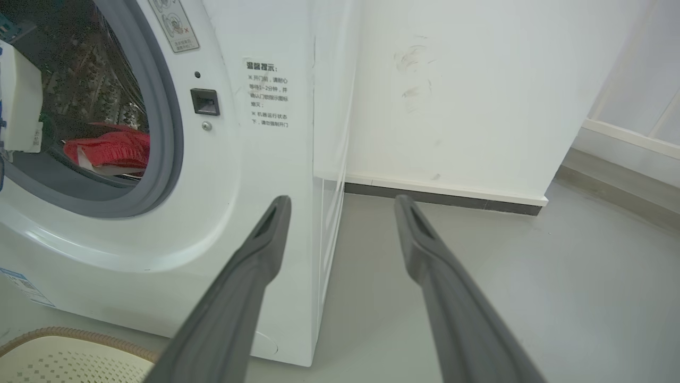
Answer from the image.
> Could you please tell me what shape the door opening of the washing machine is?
Round
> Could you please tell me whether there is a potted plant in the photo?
No, there isn't.
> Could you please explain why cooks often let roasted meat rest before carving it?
Resting helps the meat hold on to its juices, so it stays moist when it is cut.
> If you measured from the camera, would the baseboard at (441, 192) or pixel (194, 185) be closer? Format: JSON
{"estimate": "pixel (194, 185)"}
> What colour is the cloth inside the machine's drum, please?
Mostly red
